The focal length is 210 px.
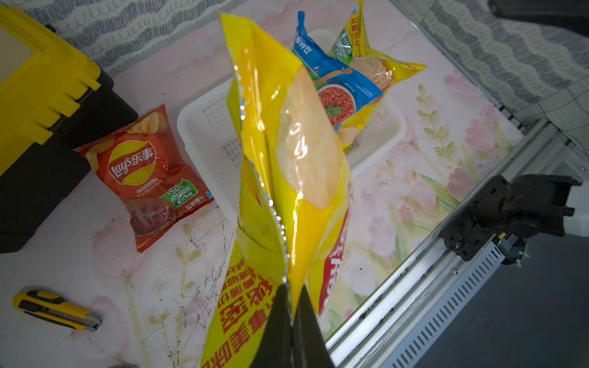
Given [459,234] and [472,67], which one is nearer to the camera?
[459,234]

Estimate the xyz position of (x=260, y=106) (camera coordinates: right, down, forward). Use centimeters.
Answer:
(-1.1, -2.6, 7.9)

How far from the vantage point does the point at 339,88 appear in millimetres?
290

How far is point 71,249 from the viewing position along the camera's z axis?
0.398 meters

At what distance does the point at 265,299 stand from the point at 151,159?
13.94 inches

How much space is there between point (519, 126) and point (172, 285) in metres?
0.884

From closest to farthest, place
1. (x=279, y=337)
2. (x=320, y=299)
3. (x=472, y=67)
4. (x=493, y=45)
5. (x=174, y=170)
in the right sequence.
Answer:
(x=279, y=337), (x=320, y=299), (x=174, y=170), (x=493, y=45), (x=472, y=67)

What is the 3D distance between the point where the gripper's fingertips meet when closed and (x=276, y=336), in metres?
0.031

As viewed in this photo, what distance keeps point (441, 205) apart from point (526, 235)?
134 mm

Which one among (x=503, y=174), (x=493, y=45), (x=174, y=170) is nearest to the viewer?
(x=174, y=170)

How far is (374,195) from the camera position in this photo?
0.450 metres

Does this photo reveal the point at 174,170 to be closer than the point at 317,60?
No

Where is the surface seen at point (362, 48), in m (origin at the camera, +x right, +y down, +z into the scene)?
(0.114, -0.196, 0.331)

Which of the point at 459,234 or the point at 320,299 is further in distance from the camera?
the point at 459,234

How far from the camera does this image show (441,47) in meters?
0.596

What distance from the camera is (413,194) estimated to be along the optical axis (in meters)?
0.455

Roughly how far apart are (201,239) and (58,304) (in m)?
0.256

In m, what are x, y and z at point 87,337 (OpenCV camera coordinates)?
(-0.363, 0.264, 0.368)

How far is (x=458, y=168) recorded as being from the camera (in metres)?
0.474

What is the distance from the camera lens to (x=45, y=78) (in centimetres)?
29.2

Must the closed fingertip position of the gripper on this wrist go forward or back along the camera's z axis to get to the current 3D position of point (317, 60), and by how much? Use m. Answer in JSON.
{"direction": "forward", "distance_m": 0.198}

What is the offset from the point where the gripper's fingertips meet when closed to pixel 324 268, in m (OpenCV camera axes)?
(0.017, -0.008, 0.011)

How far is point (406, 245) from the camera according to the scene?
430mm

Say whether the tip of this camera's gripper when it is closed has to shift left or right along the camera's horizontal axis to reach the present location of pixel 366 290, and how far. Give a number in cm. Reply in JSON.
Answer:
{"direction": "right", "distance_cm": 14.9}

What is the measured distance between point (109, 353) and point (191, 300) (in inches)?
6.13

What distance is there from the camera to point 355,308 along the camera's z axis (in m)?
0.399

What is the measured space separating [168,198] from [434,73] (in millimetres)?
670
